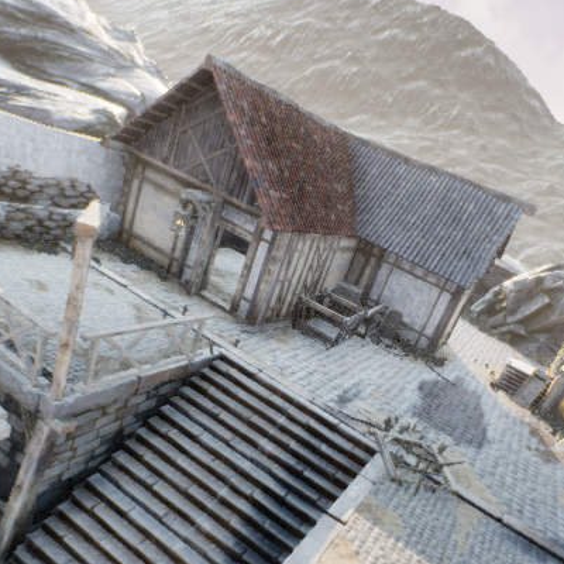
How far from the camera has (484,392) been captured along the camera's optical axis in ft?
46.2

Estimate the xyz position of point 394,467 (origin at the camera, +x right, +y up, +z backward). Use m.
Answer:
(2.20, -3.65, -8.25)

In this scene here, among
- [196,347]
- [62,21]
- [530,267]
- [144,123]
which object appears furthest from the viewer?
[530,267]

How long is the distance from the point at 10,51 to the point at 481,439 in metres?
26.0

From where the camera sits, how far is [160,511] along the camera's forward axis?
8.54 meters

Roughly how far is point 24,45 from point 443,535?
27.0m

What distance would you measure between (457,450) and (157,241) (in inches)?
413

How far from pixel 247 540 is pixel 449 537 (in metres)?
3.69

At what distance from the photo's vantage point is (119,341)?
1005cm

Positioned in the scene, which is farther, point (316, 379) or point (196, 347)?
point (316, 379)

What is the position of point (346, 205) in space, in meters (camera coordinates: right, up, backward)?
(2.31, 2.57, -15.86)

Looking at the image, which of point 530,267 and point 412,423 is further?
point 530,267

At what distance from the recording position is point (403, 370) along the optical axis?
13.7 metres

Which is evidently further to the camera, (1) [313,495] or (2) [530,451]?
(2) [530,451]

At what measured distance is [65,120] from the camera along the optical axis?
17008mm

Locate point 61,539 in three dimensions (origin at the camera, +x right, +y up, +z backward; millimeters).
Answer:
(-3960, -4723, -8359)

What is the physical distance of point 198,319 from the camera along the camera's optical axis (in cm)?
960

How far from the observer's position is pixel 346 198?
1606 centimetres

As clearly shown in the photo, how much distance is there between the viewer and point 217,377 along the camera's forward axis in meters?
10.6

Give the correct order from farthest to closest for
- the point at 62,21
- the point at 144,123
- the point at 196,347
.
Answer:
the point at 62,21 → the point at 144,123 → the point at 196,347

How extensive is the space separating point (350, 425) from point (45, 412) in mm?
5649

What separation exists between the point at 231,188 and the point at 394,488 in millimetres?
8526

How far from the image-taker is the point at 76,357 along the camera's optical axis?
29.7ft
